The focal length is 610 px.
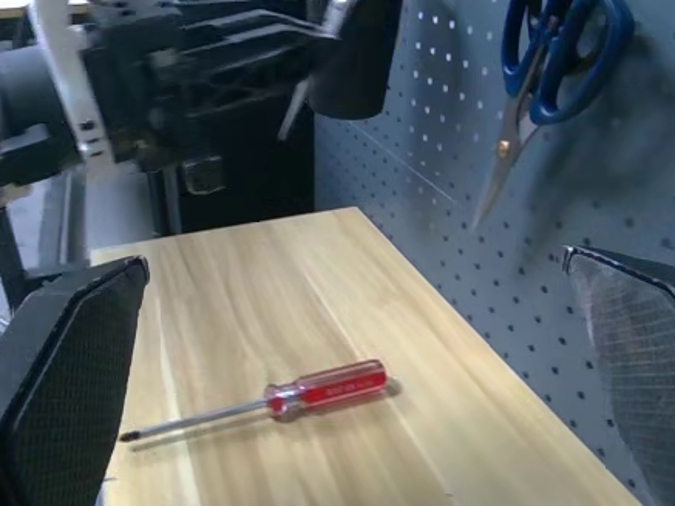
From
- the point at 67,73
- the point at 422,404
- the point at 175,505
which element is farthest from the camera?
the point at 422,404

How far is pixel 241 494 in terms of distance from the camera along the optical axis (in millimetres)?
358

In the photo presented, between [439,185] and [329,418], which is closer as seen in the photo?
[329,418]

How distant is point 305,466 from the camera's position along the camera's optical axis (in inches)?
14.81

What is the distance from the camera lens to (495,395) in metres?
0.429

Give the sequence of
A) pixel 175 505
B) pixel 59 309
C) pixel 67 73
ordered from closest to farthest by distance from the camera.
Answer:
pixel 59 309
pixel 67 73
pixel 175 505

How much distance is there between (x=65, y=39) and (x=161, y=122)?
0.151ft

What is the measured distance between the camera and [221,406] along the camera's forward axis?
42.1cm

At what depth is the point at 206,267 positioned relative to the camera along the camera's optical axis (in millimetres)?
580

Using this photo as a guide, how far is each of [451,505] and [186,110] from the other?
0.864ft

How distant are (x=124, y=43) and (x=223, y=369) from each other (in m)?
0.290

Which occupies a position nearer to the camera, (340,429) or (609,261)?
(609,261)

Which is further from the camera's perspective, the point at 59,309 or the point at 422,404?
the point at 422,404

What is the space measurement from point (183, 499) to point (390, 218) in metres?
0.340

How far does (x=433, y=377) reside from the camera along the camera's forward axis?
0.446 m

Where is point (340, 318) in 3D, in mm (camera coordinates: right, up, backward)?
(2, -54, -508)

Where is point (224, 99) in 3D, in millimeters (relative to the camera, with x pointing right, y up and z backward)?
(-45, 62, -240)

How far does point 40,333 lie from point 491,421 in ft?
1.238

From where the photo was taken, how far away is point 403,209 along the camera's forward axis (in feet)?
1.887

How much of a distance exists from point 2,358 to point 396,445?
349 millimetres

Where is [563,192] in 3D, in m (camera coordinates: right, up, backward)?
(0.131, 0.036, -0.358)

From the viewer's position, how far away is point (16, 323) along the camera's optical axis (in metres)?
0.075

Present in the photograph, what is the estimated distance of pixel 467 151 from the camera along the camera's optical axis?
0.448 meters
